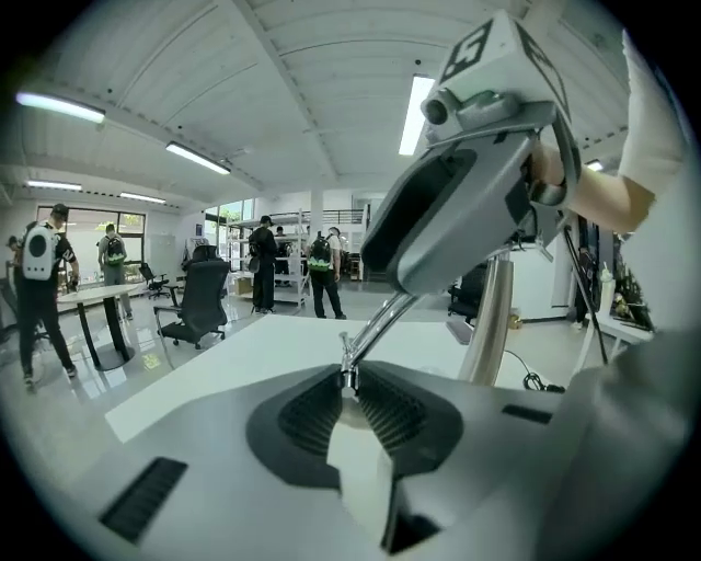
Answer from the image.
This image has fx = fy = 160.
the chair located at column 200, row 307 camera distance: 1.02 metres
farther from viewpoint pixel column 438, row 329 vs pixel column 216, row 334: pixel column 216, row 334
range to pixel column 280, row 164: 2.65 metres
distance from pixel column 383, row 185 to the chair located at column 200, row 307: 3.68 metres
